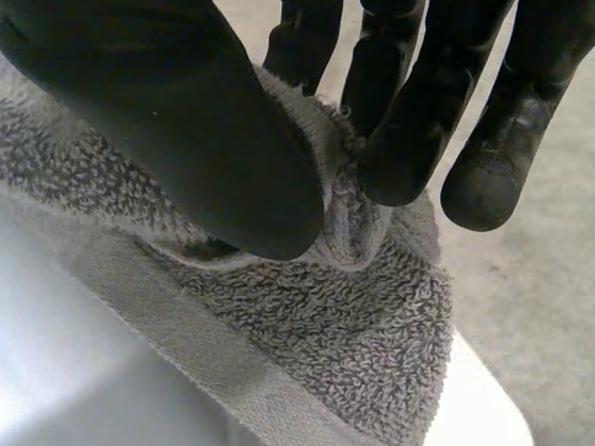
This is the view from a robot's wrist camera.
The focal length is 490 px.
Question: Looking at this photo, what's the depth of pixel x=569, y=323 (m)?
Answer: 0.647 meters

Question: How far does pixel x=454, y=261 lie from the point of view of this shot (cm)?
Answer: 71.1 centimeters

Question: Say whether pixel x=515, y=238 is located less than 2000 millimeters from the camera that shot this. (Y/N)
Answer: Y

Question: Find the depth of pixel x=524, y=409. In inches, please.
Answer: 27.8 inches

